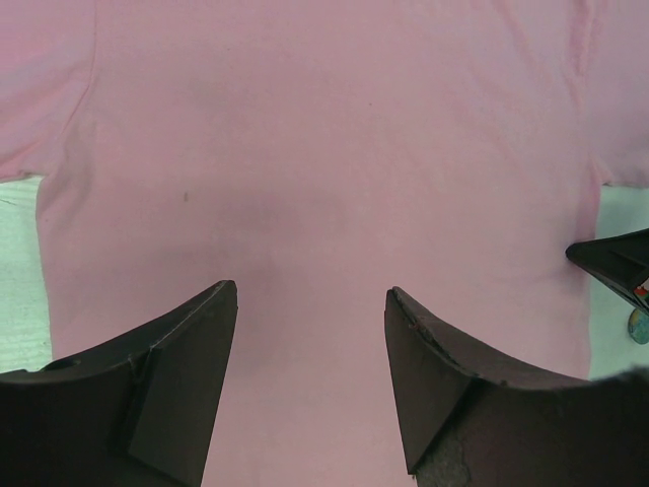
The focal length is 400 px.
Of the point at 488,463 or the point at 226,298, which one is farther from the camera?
the point at 226,298

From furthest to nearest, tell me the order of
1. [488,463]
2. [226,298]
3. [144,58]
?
[144,58] > [226,298] > [488,463]

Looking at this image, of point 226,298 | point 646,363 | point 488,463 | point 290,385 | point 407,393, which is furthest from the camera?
point 646,363

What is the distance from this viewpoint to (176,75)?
0.742 ft

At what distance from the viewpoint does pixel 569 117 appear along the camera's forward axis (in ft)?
1.191

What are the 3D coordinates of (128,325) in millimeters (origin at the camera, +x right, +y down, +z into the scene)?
(-113, 45, 231)

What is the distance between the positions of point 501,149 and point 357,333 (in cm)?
19.6

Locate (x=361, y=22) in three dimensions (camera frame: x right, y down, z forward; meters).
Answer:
(0.027, -0.153, 0.270)

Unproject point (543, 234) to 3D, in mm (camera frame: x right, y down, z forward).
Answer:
(204, -12, 367)

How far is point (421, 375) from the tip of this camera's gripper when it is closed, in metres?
0.065

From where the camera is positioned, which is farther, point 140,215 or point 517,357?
point 517,357

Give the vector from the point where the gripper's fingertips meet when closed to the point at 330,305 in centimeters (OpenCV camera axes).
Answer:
(1.0, 2.4, 13.5)

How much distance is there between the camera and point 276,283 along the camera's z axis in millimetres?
266

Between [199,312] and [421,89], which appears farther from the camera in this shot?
[421,89]

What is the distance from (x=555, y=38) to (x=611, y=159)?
13.7 centimetres

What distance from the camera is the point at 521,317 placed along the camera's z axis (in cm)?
36.6

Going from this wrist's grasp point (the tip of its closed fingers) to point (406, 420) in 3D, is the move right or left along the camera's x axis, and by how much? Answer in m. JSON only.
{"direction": "right", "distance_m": 0.028}

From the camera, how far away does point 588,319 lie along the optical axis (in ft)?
1.342

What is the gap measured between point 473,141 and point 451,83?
0.049 m

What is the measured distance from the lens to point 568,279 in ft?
1.271

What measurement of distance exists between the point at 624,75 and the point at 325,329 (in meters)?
0.386

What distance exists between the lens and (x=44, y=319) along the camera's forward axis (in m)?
0.213

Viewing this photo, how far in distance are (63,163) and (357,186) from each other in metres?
0.177

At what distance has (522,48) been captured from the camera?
33.1 centimetres

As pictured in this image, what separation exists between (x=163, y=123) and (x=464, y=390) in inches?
8.64

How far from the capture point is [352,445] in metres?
0.306

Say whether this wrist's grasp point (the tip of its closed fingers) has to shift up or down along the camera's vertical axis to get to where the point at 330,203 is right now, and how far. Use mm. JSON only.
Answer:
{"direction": "up", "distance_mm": 48}
